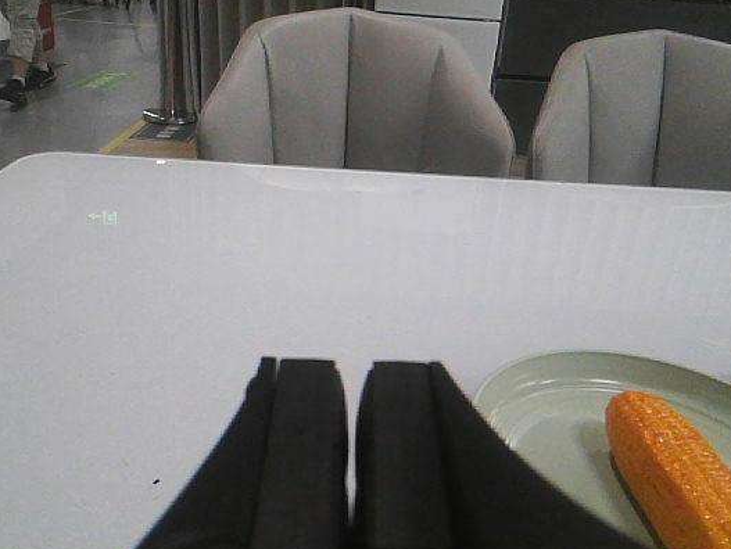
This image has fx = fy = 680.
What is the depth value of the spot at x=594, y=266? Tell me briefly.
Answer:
643 mm from the camera.
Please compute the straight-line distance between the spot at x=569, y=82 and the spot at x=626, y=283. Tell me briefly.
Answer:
602 mm or so.
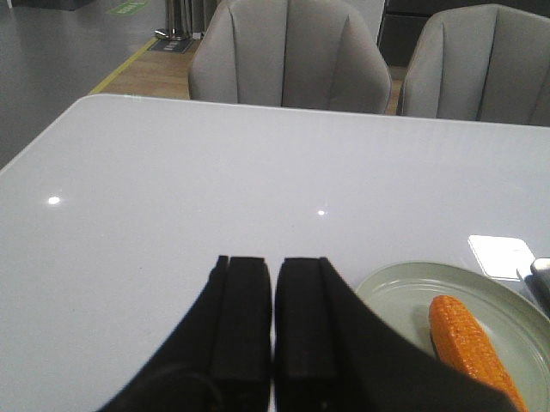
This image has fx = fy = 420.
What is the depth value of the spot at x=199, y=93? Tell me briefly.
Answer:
1001 mm from the camera.
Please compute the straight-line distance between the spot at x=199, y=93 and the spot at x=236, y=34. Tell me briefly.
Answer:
181 mm or so.
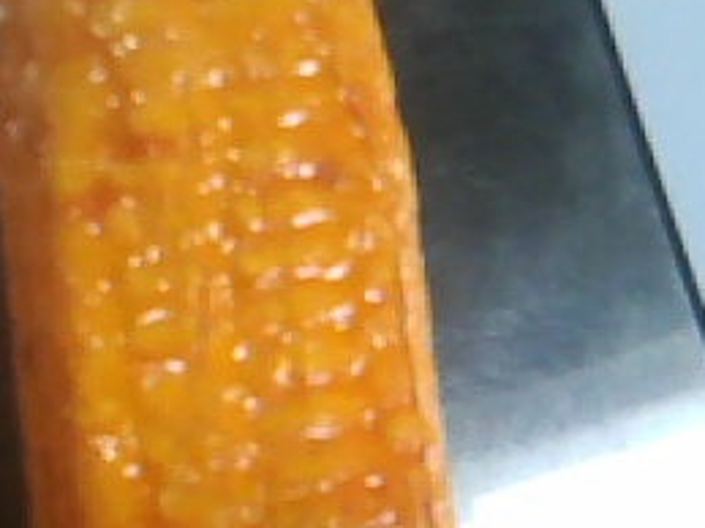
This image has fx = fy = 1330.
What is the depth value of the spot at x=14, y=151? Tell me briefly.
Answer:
109 mm from the camera.
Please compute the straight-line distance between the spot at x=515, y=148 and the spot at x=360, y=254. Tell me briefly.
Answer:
58 mm or so.
